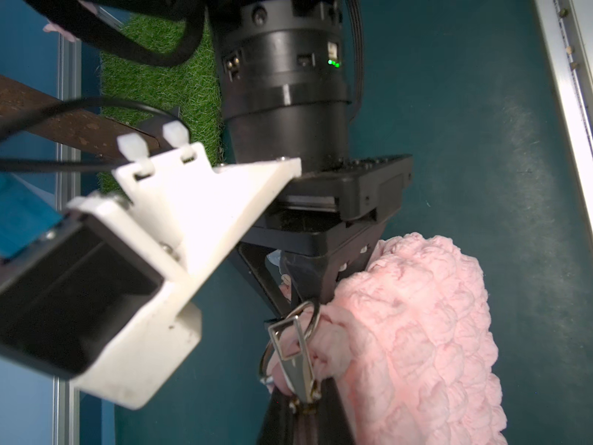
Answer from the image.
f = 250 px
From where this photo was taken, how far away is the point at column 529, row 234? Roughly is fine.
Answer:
Around 19 centimeters.
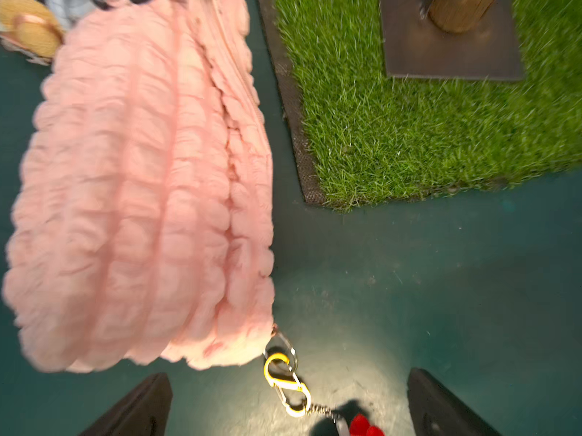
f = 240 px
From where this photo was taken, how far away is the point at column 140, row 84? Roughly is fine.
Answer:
Around 16 centimeters.
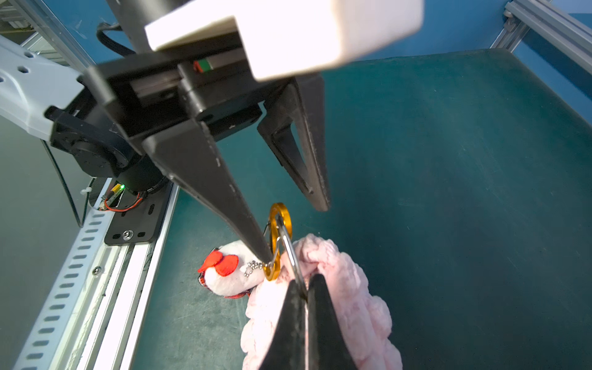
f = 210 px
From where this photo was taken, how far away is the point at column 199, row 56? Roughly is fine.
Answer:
Around 9 centimeters.
